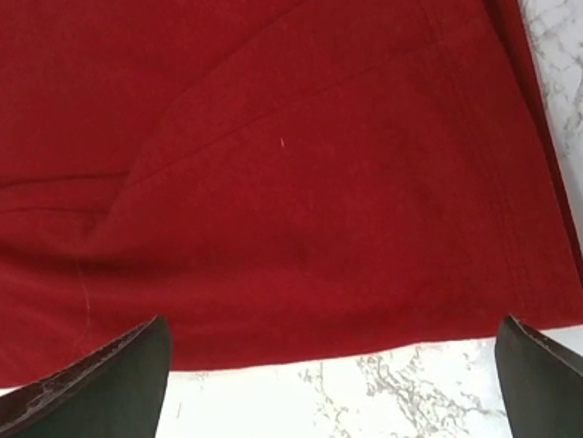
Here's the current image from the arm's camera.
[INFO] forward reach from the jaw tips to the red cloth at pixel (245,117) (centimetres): 13.4
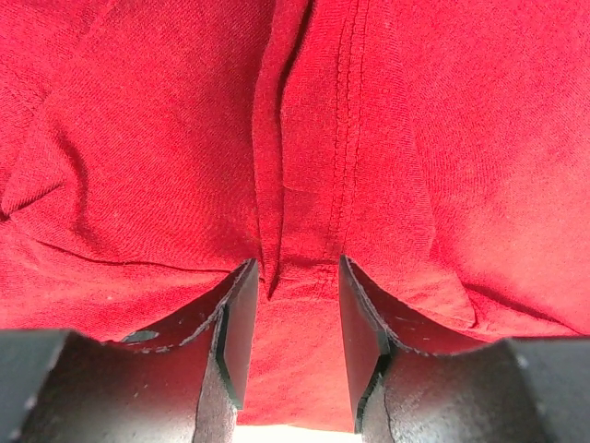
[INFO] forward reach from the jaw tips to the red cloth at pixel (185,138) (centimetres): 2.4
